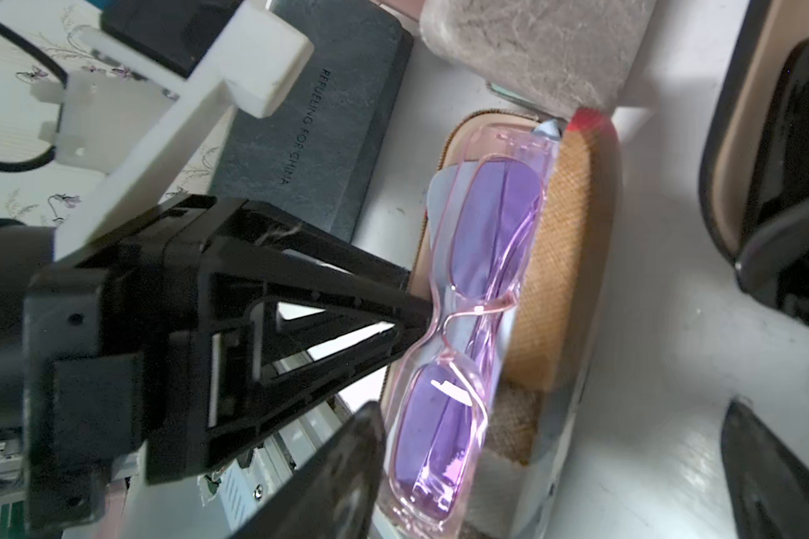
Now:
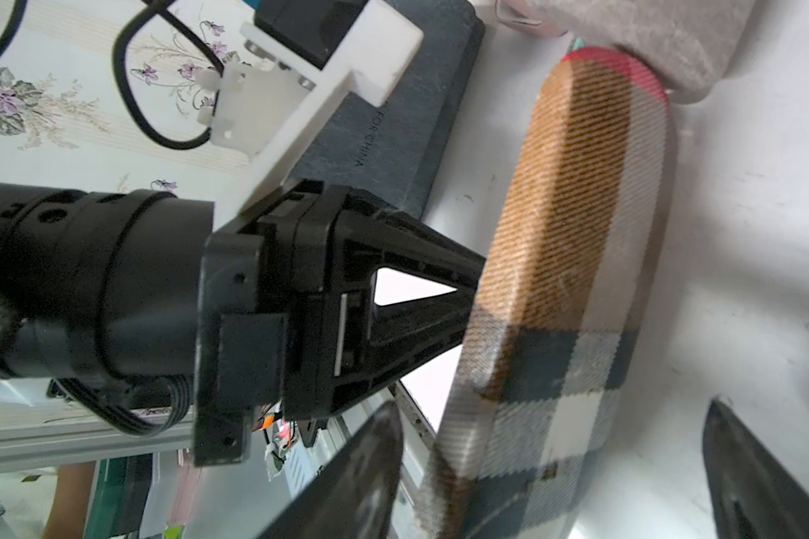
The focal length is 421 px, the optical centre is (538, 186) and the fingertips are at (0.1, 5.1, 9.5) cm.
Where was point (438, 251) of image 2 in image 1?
[336, 276]
